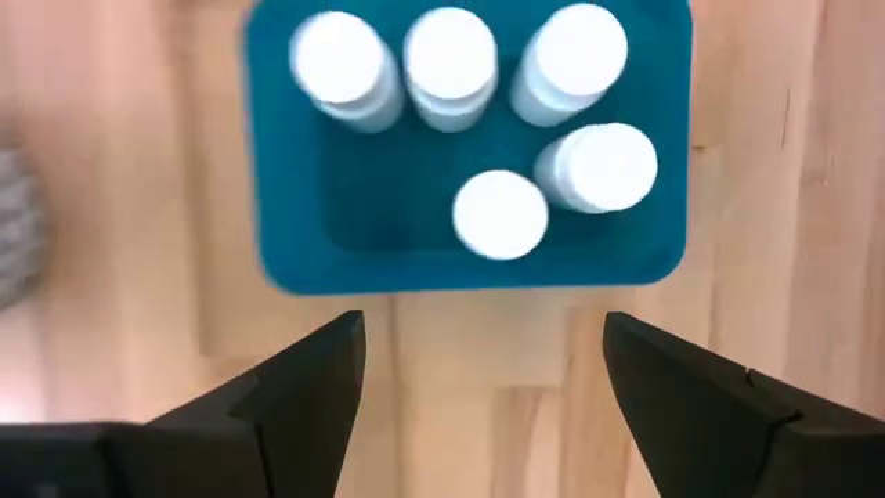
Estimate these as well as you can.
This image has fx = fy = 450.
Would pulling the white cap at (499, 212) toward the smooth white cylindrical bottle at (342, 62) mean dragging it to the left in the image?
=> Yes.
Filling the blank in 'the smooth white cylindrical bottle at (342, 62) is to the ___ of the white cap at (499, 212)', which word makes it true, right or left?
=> Left.
